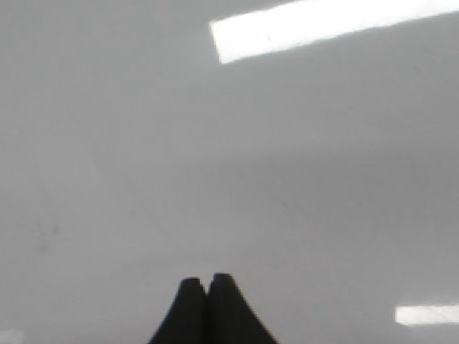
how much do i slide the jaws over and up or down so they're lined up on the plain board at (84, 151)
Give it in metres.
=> About 0.051 metres to the left and 0.009 metres up.
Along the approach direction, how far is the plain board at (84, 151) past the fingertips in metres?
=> 0.101 metres more.
